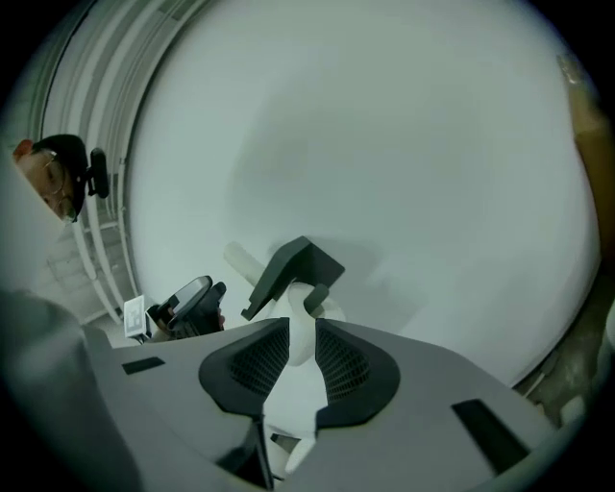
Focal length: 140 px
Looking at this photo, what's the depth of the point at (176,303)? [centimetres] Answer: 16.9
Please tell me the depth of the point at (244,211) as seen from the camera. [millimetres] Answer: 284
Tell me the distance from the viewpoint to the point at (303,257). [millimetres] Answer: 248
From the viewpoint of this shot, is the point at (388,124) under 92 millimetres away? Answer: no
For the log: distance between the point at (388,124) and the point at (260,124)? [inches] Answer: 9.0
